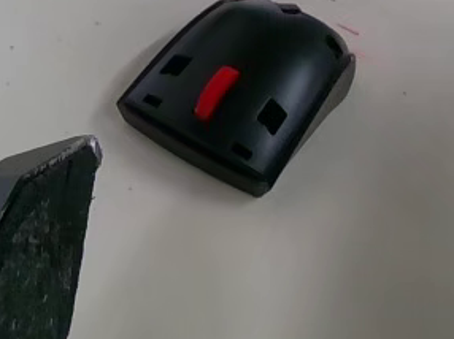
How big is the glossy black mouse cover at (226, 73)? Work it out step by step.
Real span ≈ 5.7 cm
Opposite edges: (178, 34), (306, 137)
Span in pixels = √((306 - 178)² + (137 - 34)²) = 164 px
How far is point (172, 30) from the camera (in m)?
0.253
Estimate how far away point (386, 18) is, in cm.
31.1
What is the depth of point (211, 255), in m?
0.173
